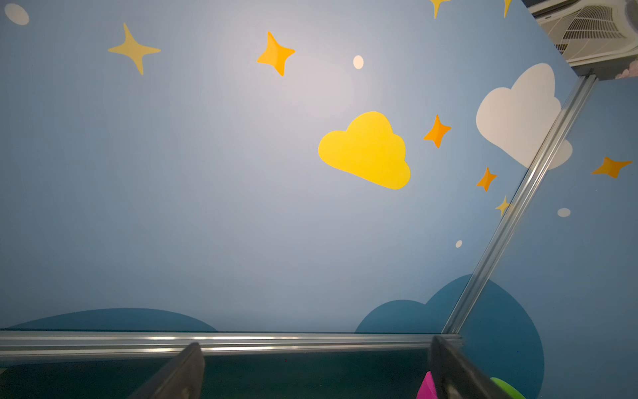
distance camera the surface at (291, 346)
(Unit: centimeters) Digits only. 56
If I'm looking through this camera, how far away is the surface at (117, 248)? (Unit: centimeters) Digits only. 39
From this vantage point, how far off is the surface at (465, 182)? (Unit: centimeters) Digits only. 62
